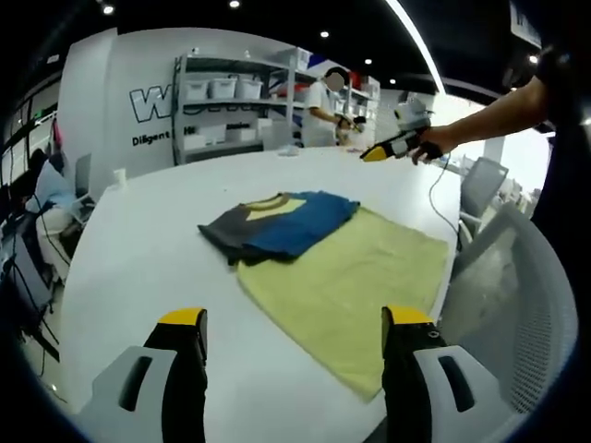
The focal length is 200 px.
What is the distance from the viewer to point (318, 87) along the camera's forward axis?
1.584 meters

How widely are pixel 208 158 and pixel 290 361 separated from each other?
275.5 centimetres

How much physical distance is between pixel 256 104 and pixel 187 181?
2506mm

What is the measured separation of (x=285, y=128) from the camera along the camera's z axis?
247.4cm

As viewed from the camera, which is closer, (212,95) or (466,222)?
(466,222)

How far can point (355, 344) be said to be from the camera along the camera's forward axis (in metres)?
0.173

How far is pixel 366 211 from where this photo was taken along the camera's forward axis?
469 millimetres

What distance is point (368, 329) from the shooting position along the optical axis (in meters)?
0.189

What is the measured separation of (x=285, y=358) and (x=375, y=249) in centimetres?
24.3

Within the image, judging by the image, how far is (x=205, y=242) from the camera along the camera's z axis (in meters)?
0.321

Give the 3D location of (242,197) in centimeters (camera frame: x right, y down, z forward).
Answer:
(-15.3, -6.1, 51.0)

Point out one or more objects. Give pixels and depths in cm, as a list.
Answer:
- folded garment (277, 224): 38.2 cm
- white table (148, 240): 30.5 cm
- yellow template (346, 286): 25.2 cm

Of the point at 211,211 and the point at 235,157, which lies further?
the point at 235,157

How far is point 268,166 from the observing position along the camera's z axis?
0.847 metres

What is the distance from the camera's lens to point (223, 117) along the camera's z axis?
7.964 ft

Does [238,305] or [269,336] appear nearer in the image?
[269,336]

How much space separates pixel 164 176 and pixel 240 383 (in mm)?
867

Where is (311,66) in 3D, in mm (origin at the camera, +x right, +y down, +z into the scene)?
(257, -3176, 3126)
